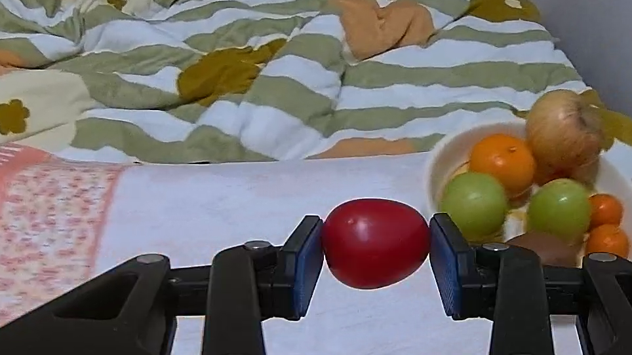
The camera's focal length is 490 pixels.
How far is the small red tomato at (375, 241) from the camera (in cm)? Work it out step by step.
Physical span ≈ 2.7 cm
Endpoints: (375, 198), (375, 287)
Span in pixels = 287 - 198 = 89 px
Distance = focal length * physical span / span in pixels = 490 * 2.7 / 89 = 14.9 cm
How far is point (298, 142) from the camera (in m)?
0.70
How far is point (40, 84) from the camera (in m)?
0.68
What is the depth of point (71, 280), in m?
0.29
